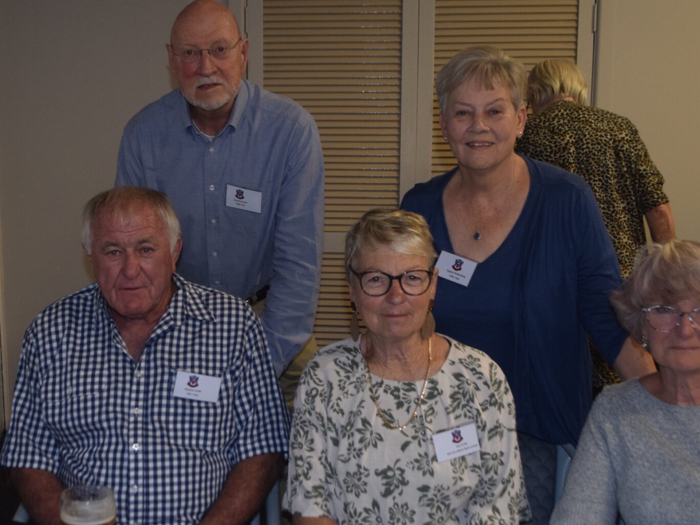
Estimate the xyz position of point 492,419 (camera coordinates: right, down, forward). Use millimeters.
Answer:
(318, 356, 1994)

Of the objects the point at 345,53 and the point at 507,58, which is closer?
the point at 507,58

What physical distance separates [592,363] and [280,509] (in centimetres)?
123

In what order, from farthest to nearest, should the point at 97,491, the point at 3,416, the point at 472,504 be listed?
1. the point at 3,416
2. the point at 472,504
3. the point at 97,491

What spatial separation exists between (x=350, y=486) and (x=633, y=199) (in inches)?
89.3

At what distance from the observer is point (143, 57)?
16.0 ft

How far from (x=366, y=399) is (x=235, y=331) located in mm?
432

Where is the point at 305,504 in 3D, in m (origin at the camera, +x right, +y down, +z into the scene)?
(-0.10, 0.55, 1.94)

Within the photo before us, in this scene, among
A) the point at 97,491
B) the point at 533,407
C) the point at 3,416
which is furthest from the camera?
the point at 3,416

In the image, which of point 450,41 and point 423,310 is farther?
point 450,41

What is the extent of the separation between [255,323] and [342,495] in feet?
1.76

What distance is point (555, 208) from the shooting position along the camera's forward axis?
7.96 feet

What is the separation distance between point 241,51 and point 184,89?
0.23 metres

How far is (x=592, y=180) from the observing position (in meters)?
3.61

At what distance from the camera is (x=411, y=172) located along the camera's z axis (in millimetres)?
5112

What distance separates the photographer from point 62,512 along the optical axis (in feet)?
4.76

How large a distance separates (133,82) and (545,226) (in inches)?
125

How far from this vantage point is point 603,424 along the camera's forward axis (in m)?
1.95

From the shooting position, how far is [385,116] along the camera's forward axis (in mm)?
5073

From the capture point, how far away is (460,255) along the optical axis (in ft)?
7.99

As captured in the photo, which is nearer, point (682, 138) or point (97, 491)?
point (97, 491)

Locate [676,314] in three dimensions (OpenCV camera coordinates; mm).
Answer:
(675, 111, 1904)

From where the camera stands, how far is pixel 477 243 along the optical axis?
244 centimetres
